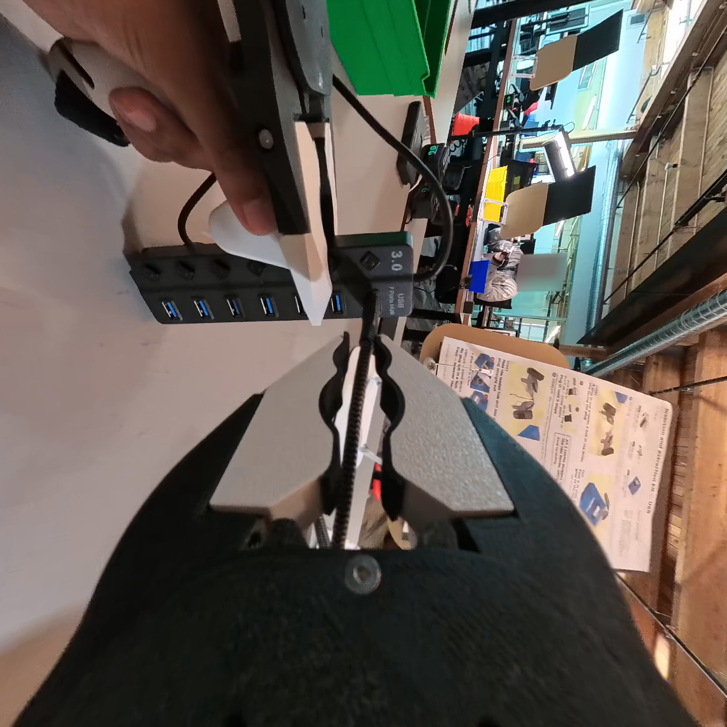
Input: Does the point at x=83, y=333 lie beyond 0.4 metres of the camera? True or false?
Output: false
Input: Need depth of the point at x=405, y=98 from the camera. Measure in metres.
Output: 0.544
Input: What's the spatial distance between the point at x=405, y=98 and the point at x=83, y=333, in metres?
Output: 0.631
